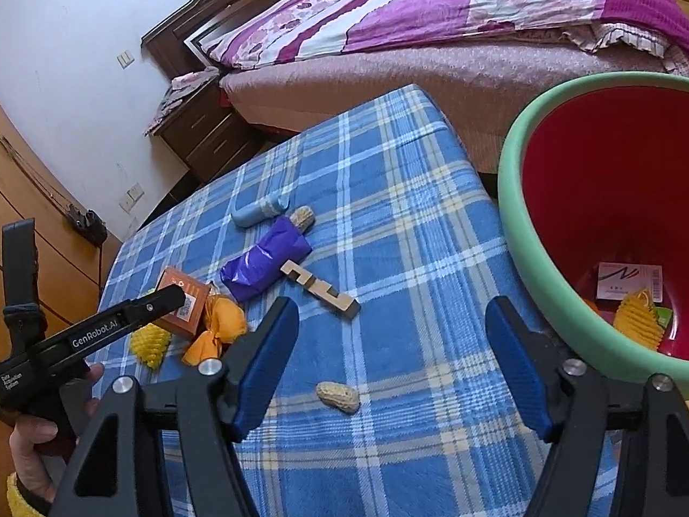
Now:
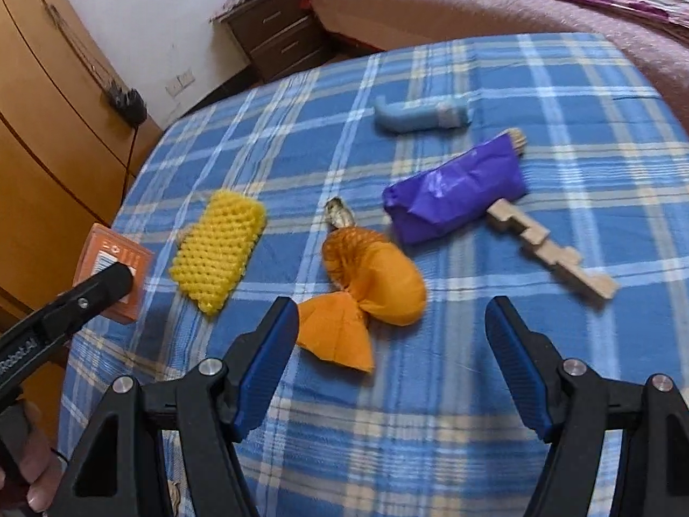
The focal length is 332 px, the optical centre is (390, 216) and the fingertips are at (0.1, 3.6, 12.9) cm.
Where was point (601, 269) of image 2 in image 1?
[353, 291]
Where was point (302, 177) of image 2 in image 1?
[197, 271]
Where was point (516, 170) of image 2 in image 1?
[298, 237]
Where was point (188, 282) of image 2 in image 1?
[140, 351]
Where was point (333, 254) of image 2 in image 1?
[202, 315]
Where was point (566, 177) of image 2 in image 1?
[341, 230]
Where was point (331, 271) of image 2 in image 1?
[205, 321]
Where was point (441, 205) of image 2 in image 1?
[251, 273]
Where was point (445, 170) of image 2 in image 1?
[252, 250]
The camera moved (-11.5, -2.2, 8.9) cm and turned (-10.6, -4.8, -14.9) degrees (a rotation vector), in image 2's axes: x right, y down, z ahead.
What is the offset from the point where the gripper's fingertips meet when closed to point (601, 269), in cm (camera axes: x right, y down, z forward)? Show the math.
In image 1: (353, 291)
Lens distortion: too large to triangulate
Depth ~ 13.6 cm
Right of the camera ~ 10.2 cm
Down from the camera ~ 2.6 cm
From the fingertips = (right, down, depth) - fingertips = (10.2, 2.6, 13.6) - (0.1, 3.6, 12.9) = (10.1, -1.0, 0.7) cm
Between the fingers? no
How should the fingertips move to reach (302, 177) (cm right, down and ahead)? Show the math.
In image 1: (197, 271)
Lens distortion: too large to triangulate
Depth ~ 23.3 cm
Right of the camera ~ -6.4 cm
Down from the camera ~ -2.8 cm
From the fingertips = (right, down, depth) - fingertips = (-6.4, -2.8, 23.3) - (0.1, 3.6, 12.9) = (-6.5, -6.4, 10.4) cm
Between the fingers? no
